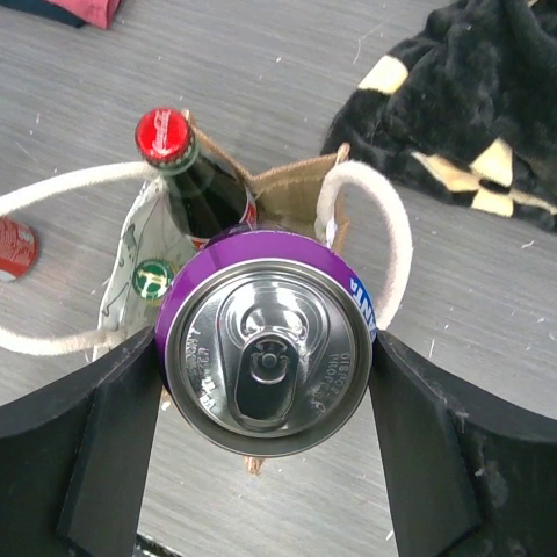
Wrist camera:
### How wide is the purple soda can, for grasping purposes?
About 5.8 cm.

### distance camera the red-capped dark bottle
Roughly 27.3 cm.

